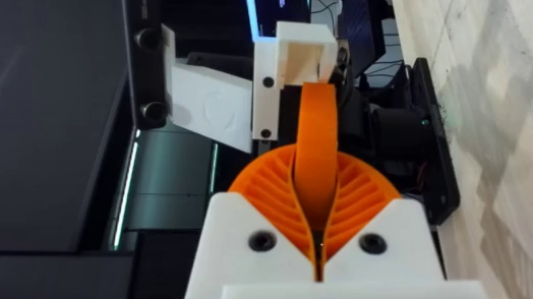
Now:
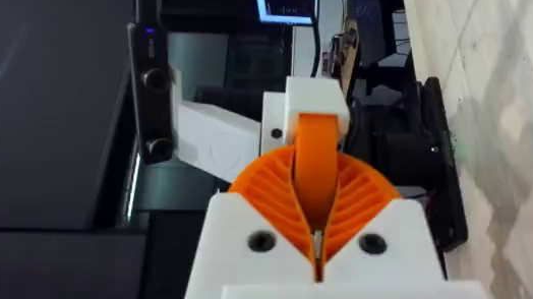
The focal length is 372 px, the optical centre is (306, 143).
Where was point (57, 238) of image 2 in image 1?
[41, 260]
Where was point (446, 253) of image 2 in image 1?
[439, 227]
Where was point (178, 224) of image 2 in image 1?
[167, 243]
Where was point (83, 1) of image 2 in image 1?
[78, 24]
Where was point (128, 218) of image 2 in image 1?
[116, 240]
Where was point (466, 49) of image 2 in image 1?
[452, 21]
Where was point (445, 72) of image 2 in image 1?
[432, 50]
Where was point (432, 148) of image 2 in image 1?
[423, 122]
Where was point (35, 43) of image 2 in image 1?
[27, 64]
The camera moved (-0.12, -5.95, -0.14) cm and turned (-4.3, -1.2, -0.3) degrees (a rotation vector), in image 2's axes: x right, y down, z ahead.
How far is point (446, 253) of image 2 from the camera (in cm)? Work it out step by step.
In image 1: (439, 227)
Lens distortion: small
Without the rotation = (439, 227) rotated by (4.3, 1.2, 0.3) degrees = (446, 199)
Disparity in y = 199 - 253 = -54 px
Pixels from centre = 199 - 143 = 56 px
Depth = (focal length · move down - pixels from centre · move ahead) / disparity = (372 · (-5.95) - 56 · (-0.14)) / (-54) = (-2213.4 - (-7.84)) / (-54) = -2205.56 / (-54) = 40.8 cm
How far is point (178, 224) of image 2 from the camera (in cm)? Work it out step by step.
In image 1: (167, 243)
Lens distortion: small
Without the rotation = (167, 243) rotated by (4.3, 1.2, 0.3) degrees = (178, 212)
Disparity in y = 212 - 224 = -12 px
Pixels from centre = 212 - 143 = 69 px
Depth = (focal length · move down - pixels from centre · move ahead) / disparity = (372 · (-5.95) - 69 · (-0.14)) / (-12) = (-2213.4 - (-9.66)) / (-12) = -2203.74 / (-12) = 183.6 cm
